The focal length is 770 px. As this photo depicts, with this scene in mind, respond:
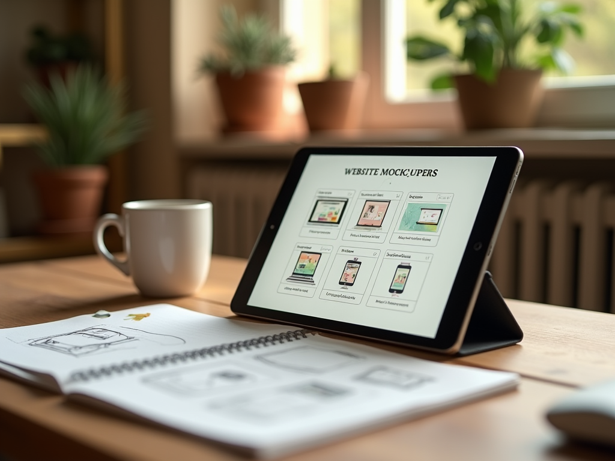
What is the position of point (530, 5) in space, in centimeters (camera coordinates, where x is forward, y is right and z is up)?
(184, 53, 54)

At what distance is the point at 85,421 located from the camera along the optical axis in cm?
52

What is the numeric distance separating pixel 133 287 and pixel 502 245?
88cm

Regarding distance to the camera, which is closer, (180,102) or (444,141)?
(444,141)

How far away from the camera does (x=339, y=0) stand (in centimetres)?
221

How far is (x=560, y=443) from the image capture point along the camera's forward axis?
47cm

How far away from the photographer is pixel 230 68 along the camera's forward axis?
6.84 feet

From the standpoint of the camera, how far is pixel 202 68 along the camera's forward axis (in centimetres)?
209

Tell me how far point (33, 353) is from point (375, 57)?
160 centimetres

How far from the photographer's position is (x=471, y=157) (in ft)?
2.48

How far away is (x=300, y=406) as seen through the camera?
509mm

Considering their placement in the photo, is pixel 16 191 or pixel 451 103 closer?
pixel 451 103

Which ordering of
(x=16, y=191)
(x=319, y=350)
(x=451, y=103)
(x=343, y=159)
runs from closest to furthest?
(x=319, y=350) → (x=343, y=159) → (x=451, y=103) → (x=16, y=191)

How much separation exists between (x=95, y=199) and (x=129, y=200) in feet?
0.82

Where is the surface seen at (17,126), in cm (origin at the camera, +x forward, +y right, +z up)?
(227, -86, 31)

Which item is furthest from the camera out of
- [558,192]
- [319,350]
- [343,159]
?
[558,192]

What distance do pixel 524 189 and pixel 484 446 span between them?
1.20m

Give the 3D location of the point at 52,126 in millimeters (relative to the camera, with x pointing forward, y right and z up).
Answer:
(2076, -691, 282)

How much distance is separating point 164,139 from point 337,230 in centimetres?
158

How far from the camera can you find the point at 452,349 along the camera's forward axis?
2.16 ft

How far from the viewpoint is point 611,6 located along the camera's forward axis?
169 cm

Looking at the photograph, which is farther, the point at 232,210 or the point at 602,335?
the point at 232,210

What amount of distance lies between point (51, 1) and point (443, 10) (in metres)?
1.35
